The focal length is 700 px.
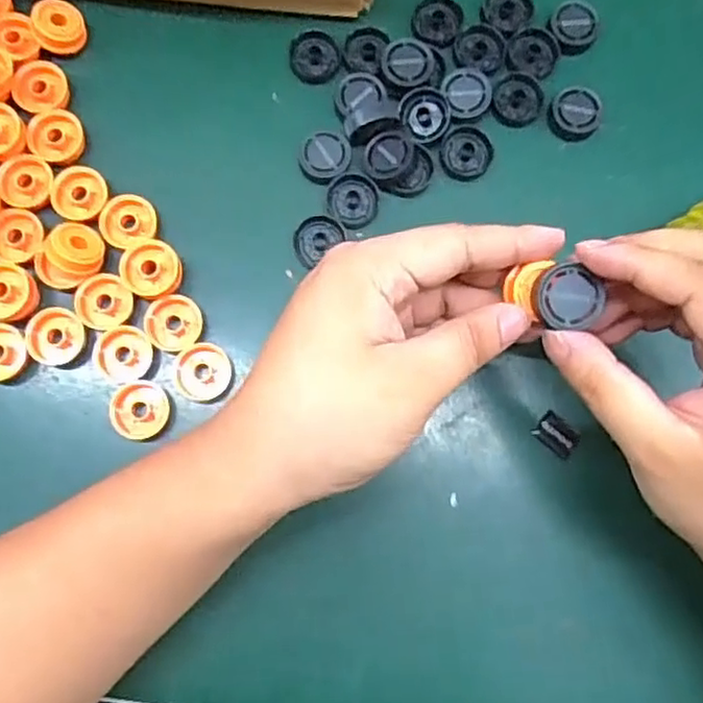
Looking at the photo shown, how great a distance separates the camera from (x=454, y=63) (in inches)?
13.85

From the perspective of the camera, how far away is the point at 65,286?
1.070 ft

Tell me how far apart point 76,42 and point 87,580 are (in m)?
0.26

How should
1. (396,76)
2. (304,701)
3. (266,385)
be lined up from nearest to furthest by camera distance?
(266,385)
(304,701)
(396,76)

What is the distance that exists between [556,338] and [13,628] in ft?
0.70

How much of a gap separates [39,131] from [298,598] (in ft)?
0.81

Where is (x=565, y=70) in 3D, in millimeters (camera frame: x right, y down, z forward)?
(108, -142, 356)

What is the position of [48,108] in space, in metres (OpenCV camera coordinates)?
(-0.144, -0.115, 0.335)

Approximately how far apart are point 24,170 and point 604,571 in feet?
1.07

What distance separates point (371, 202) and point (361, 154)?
23 mm

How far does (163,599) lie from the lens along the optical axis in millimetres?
260

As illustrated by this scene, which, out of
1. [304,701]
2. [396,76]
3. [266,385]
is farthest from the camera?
[396,76]

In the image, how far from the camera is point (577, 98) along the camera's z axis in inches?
13.61

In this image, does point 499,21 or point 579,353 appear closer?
point 579,353

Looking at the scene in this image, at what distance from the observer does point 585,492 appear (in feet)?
1.07

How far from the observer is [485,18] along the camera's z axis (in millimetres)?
354

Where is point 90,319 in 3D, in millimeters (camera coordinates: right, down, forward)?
(-119, -15, 321)

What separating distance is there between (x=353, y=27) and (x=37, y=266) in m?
0.19

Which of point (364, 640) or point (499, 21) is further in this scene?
point (499, 21)

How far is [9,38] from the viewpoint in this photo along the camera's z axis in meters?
0.34

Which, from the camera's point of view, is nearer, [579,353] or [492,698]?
[579,353]

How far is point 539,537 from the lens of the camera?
32.6 centimetres

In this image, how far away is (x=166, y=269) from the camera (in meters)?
0.32
